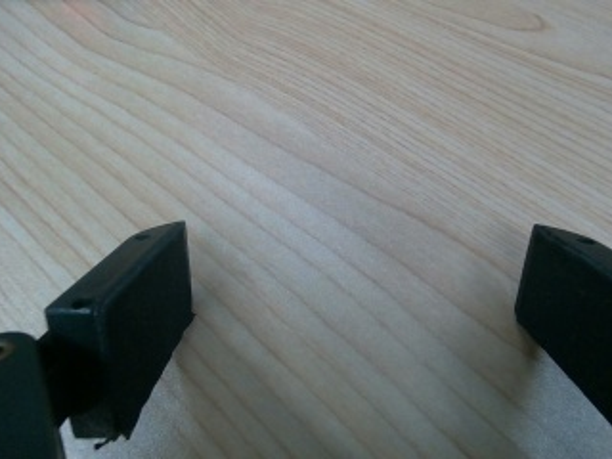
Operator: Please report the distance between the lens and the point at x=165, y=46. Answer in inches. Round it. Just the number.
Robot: 6
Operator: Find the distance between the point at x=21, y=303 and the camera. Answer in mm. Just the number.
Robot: 103
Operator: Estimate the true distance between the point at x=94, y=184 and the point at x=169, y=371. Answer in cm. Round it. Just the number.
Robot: 6
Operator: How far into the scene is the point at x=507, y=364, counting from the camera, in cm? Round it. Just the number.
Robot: 9
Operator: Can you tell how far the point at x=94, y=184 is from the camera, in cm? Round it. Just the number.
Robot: 12
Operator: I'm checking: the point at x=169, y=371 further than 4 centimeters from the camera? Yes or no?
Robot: yes
